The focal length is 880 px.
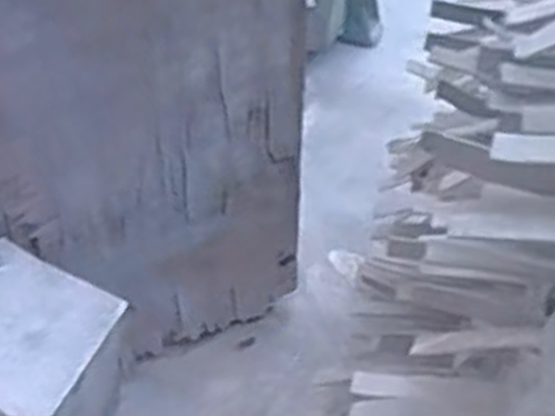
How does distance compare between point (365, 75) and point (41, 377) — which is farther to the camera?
point (365, 75)

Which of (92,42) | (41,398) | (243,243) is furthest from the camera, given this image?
(243,243)

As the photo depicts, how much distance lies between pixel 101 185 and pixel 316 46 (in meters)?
1.25

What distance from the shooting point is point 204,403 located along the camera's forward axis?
5.229 ft

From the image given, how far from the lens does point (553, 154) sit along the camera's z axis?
818mm

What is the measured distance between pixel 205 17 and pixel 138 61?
4.82 inches

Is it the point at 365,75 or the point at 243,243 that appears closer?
the point at 243,243

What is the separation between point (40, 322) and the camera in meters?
1.25

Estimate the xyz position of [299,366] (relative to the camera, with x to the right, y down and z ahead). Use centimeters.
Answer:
(4.2, 30.2, 166.5)

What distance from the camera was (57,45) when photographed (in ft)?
4.09

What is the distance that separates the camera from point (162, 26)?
1343mm

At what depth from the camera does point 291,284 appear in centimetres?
179.0

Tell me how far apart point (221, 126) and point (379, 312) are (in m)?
0.41

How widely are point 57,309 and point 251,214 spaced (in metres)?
0.47

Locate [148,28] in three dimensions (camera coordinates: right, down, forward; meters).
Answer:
(-0.192, -0.263, 1.328)

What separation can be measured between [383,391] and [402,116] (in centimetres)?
140.2

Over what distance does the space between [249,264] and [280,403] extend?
270 millimetres

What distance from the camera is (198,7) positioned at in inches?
53.52

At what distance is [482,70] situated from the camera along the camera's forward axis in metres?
1.10

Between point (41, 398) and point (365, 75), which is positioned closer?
point (41, 398)

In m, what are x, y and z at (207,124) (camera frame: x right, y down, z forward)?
(-0.118, -0.138, 1.493)

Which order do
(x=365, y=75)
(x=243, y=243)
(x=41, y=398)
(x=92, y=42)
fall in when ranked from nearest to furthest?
(x=41, y=398), (x=92, y=42), (x=243, y=243), (x=365, y=75)

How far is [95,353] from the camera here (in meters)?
1.25
